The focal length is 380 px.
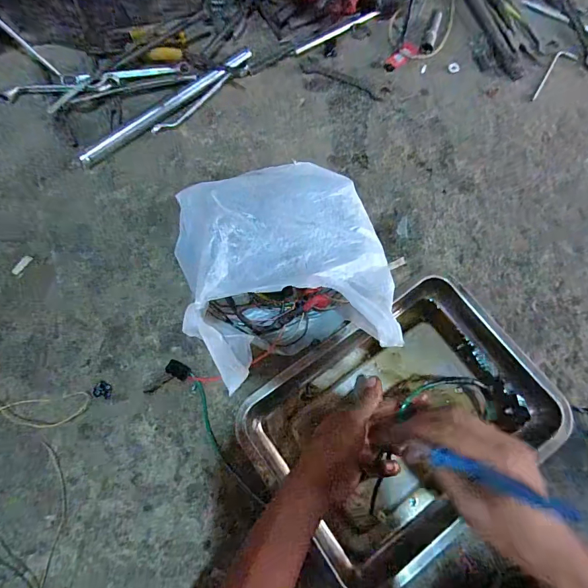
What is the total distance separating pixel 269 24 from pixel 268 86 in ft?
0.399

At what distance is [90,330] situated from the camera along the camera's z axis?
567mm

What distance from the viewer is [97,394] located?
540 mm

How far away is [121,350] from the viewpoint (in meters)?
0.558

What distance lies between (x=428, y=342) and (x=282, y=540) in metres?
0.314

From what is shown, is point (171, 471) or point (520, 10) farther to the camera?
point (520, 10)

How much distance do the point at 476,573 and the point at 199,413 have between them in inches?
15.38

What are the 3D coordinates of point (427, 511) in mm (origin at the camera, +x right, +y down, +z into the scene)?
(163, 266, 467)

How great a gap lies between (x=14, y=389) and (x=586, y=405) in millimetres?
789

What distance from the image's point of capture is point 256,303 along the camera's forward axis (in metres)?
0.557

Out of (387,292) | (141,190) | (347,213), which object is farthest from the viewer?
(141,190)

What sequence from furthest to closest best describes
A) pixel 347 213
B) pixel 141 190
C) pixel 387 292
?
pixel 141 190 → pixel 347 213 → pixel 387 292

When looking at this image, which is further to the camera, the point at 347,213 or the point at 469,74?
the point at 469,74

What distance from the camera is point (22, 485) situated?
508 mm

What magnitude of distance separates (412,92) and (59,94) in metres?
0.592

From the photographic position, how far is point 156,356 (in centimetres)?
55.4

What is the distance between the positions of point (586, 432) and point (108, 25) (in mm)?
984

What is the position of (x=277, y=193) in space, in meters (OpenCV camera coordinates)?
(-0.021, -0.129, 0.493)

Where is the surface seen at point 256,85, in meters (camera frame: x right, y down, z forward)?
(-0.065, -0.358, 0.661)

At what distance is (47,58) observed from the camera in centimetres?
66.7

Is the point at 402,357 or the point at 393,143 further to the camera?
the point at 393,143

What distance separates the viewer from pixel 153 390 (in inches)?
21.28

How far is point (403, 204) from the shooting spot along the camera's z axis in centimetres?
60.1
